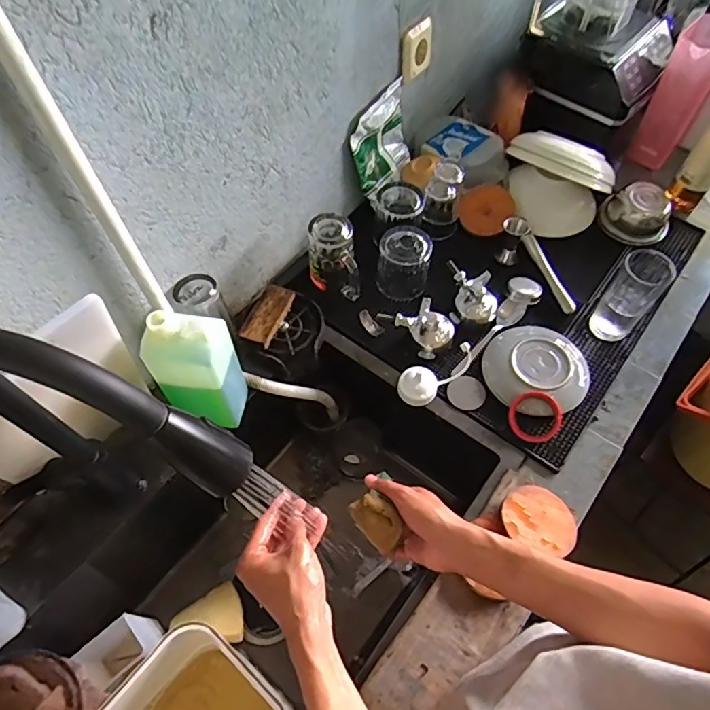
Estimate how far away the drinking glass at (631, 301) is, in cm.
77.7
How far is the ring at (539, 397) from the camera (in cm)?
72.9
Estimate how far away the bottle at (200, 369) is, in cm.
65.4
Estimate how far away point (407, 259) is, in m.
0.79
